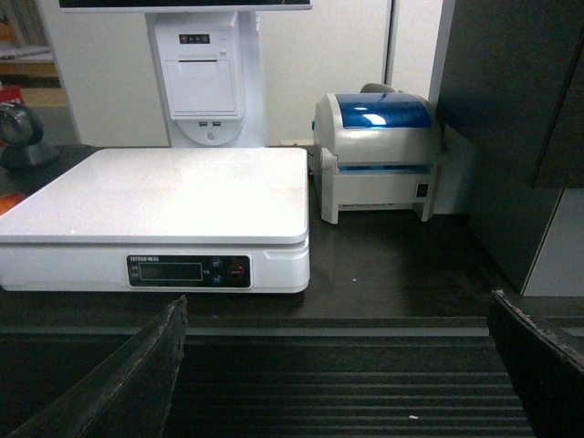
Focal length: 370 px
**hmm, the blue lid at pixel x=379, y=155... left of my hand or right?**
Right

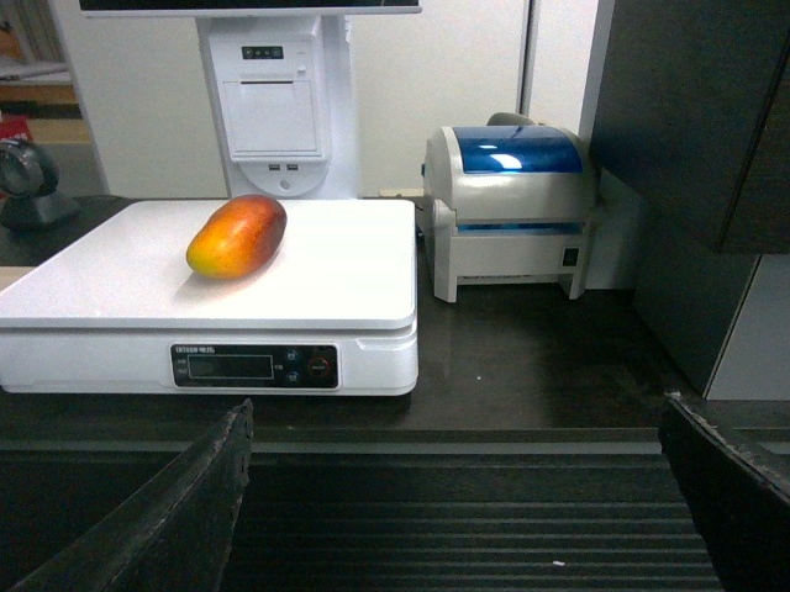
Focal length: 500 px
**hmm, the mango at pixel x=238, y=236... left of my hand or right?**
Left

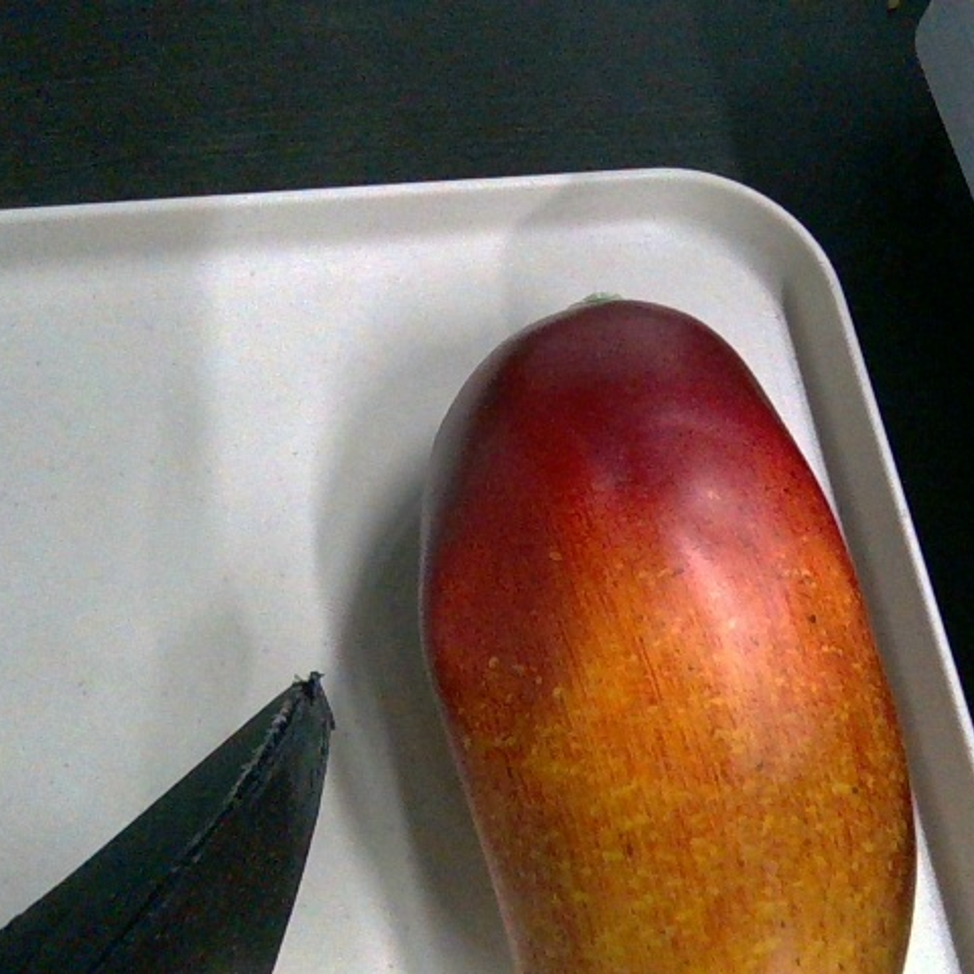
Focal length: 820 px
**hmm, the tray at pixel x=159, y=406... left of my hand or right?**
Left

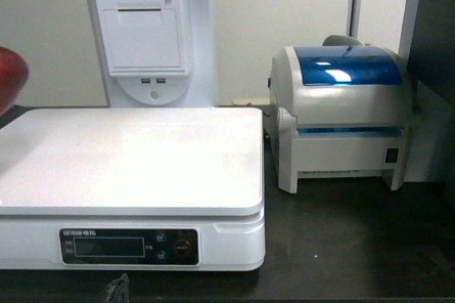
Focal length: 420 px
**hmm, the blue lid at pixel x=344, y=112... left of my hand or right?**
Right

